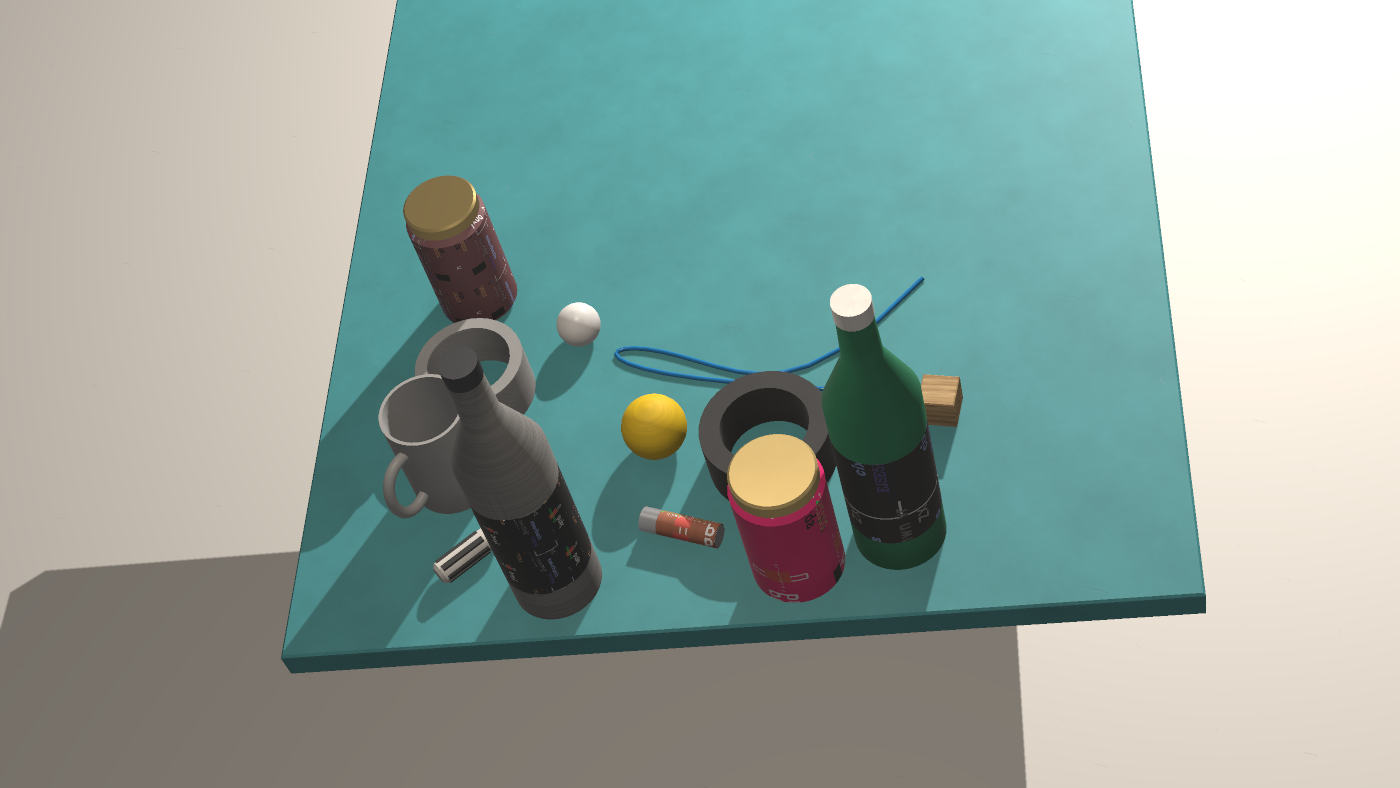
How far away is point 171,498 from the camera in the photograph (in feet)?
9.574

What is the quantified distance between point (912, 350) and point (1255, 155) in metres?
1.234

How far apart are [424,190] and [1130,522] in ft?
2.232

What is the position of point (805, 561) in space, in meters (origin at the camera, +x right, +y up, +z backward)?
(0.083, -0.132, -1.676)

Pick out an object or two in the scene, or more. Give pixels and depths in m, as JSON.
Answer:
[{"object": "jar", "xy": [459, 249], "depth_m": 1.882}, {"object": "screwdriver", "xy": [462, 557], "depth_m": 1.794}]

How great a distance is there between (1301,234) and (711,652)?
96.5 centimetres

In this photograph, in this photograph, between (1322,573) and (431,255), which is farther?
(1322,573)

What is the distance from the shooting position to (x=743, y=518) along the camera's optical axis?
1642 mm

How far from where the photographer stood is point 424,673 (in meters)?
2.669

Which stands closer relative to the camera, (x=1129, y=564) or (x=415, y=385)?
(x=1129, y=564)

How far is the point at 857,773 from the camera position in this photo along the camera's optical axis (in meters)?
2.472

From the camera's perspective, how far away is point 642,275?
197.1cm

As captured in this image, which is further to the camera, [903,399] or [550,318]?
[550,318]

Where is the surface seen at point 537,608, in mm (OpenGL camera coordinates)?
(-134, -176, -1753)

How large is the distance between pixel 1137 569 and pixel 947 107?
544mm

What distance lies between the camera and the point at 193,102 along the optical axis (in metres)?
3.400

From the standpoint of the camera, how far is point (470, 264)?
1.901 metres

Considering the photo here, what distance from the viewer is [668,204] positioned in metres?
2.018
